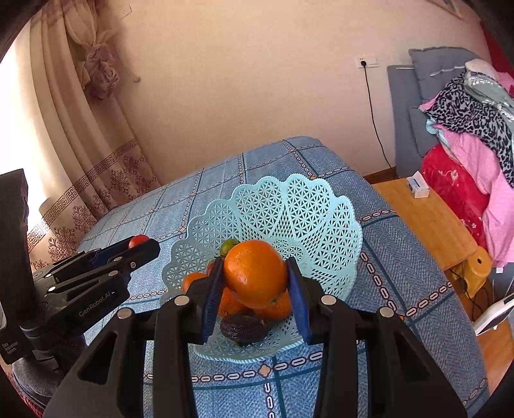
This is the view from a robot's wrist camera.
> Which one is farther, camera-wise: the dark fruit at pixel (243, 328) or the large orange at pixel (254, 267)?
The dark fruit is further away.
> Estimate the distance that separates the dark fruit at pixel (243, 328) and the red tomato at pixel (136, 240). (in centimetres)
Around 12.6 cm, point to point.
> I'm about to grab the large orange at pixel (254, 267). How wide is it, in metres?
Something like 0.034 m.
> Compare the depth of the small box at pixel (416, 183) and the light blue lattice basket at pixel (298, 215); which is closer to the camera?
Should be the light blue lattice basket.
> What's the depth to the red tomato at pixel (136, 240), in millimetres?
It's roughly 164 mm from the lens.
